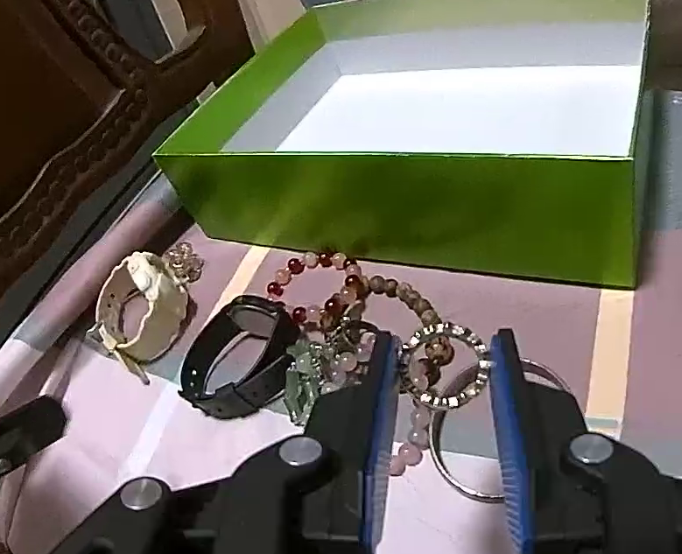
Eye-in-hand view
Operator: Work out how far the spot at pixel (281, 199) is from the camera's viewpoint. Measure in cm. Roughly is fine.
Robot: ~28 cm
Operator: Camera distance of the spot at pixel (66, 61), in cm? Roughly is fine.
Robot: ~31 cm
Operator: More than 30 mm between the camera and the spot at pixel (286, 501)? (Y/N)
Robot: Y
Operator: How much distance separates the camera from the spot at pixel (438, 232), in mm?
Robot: ~245 mm
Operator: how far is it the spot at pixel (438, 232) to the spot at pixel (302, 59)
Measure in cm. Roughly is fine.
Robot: ~24 cm
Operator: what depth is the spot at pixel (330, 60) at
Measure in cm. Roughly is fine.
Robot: ~44 cm
